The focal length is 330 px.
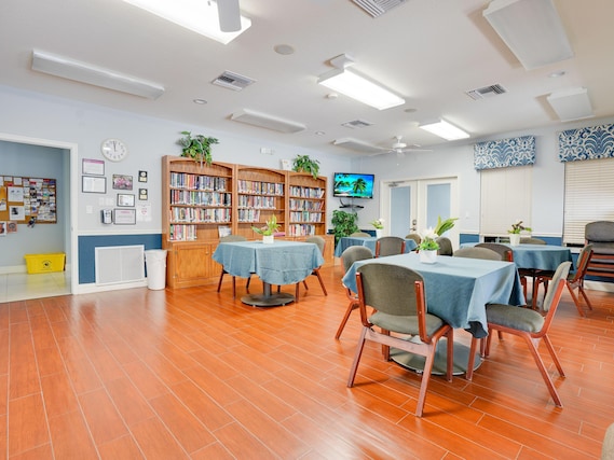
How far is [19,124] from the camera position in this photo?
465 centimetres

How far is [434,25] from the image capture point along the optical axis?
9.40 feet

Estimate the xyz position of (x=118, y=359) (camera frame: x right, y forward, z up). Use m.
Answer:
(-1.60, 2.85, -1.10)

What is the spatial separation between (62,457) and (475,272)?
8.90ft

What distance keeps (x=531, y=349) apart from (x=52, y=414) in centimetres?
310

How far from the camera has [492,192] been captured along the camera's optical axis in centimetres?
670

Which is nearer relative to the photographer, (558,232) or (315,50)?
(315,50)

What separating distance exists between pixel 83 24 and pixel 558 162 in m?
7.23

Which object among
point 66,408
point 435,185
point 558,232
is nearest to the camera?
point 66,408

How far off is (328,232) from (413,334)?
258 inches

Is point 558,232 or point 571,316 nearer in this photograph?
point 571,316

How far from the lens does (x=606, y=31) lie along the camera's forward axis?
2.88 m

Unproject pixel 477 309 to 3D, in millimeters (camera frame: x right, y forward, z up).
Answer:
(1132, 2131, -529)

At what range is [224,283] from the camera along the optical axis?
6091 mm

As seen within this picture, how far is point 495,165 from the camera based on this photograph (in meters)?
6.51

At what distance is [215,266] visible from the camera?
20.1ft

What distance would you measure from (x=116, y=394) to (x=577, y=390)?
10.6 feet

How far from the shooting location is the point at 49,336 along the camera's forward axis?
3383 mm

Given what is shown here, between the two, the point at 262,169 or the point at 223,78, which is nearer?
the point at 223,78

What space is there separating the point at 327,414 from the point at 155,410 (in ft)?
3.52

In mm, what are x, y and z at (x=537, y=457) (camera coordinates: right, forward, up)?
(1183, 1634, -1165)

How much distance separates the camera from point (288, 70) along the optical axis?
3.82m

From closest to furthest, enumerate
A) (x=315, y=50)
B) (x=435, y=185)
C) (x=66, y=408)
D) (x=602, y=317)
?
1. (x=66, y=408)
2. (x=315, y=50)
3. (x=602, y=317)
4. (x=435, y=185)
